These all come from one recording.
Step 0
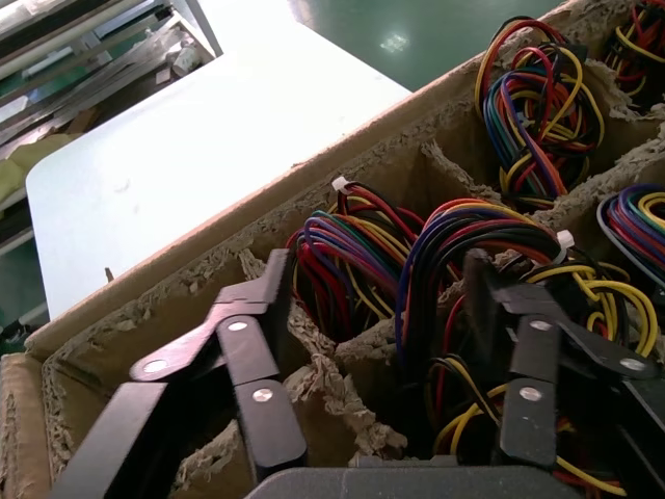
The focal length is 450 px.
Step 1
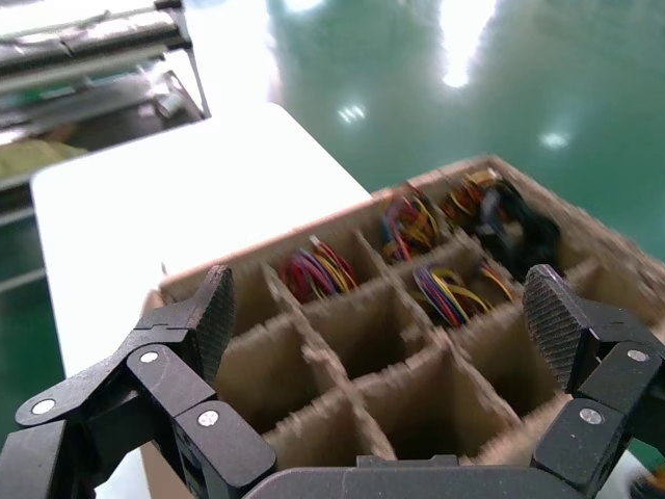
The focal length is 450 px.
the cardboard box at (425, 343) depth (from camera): 386mm
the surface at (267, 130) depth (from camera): 1059mm
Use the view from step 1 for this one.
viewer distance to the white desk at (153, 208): 888mm
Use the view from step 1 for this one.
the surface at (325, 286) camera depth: 411mm
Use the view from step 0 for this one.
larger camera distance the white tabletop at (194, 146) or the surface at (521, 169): The white tabletop at (194, 146)
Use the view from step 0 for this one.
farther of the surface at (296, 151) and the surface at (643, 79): The surface at (296, 151)
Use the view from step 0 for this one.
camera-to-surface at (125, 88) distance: 1549mm
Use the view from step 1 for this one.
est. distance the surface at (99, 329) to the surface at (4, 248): 1533mm
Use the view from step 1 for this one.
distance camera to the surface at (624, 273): 391mm
